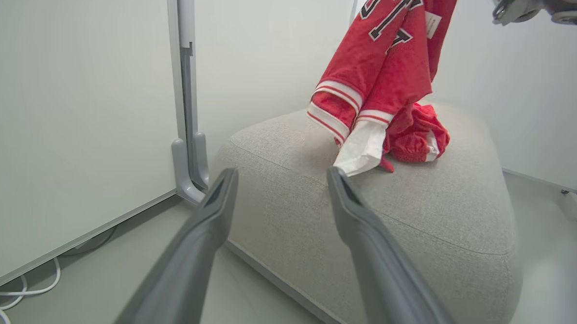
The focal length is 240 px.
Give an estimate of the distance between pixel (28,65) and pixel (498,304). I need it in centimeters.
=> approx. 77.7 cm
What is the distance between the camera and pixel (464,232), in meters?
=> approx. 0.298 m
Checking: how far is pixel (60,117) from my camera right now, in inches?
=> approx. 17.2 in
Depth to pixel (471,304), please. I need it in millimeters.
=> approx. 276 mm
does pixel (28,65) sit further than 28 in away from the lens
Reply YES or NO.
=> NO
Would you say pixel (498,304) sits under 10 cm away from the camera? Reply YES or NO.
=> NO
